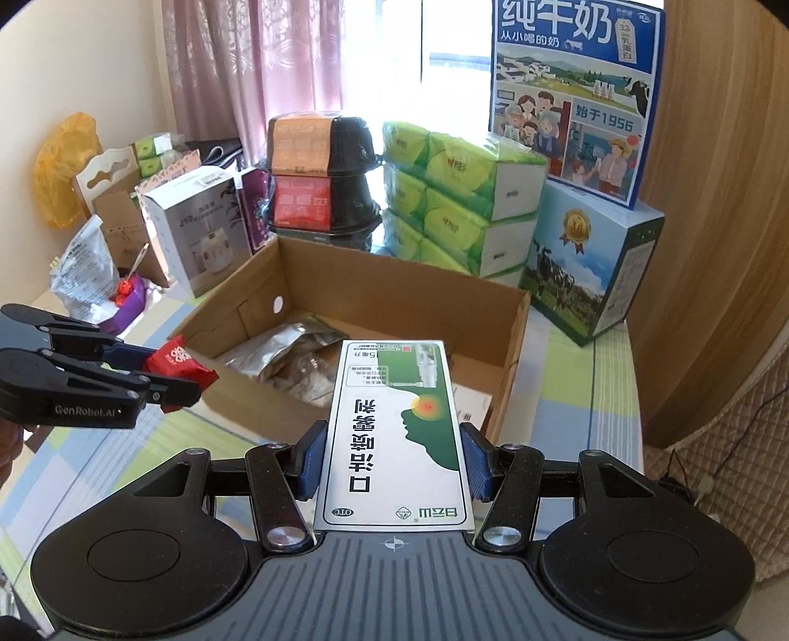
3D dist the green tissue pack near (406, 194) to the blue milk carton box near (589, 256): 28.8 cm
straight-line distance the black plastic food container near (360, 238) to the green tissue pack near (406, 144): 16.6 cm
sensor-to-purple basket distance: 96.3 cm
